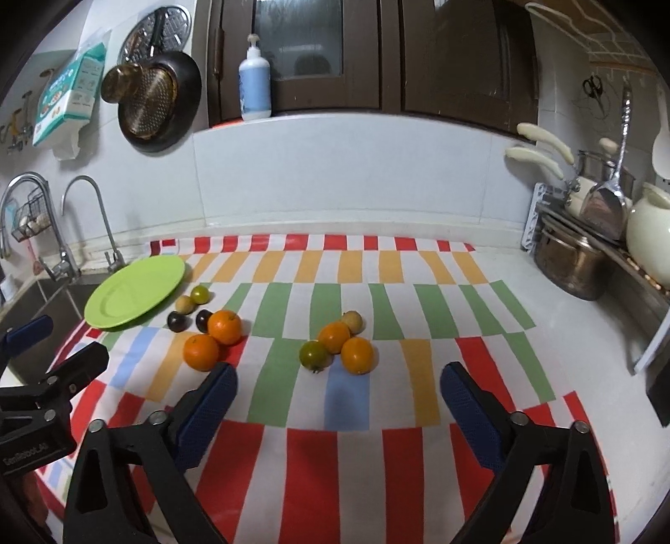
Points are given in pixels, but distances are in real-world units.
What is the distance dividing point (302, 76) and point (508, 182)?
0.482 meters

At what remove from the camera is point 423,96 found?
1.302 feet

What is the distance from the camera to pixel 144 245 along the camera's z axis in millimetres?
489

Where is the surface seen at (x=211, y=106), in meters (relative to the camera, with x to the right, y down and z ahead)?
(-0.273, -0.387, 0.400)

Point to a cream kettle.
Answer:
(645,234)

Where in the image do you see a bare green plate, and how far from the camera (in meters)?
[136,291], 0.356 meters

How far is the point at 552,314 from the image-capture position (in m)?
0.304

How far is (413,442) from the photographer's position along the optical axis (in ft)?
0.588

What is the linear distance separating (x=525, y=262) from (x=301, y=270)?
18.09 inches

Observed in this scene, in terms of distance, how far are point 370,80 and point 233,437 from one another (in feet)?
1.955

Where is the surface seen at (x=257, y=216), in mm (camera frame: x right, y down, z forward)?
(-163, -144, 484)

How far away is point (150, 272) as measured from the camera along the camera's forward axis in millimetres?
406

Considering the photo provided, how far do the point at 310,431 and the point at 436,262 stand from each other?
349 millimetres

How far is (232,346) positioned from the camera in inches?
10.67

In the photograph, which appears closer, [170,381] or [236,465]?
[236,465]

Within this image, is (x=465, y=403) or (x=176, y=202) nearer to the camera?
(x=465, y=403)

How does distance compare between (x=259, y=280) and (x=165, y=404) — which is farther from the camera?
(x=259, y=280)

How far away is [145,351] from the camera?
25.1 centimetres

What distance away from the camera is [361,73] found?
14.84 inches
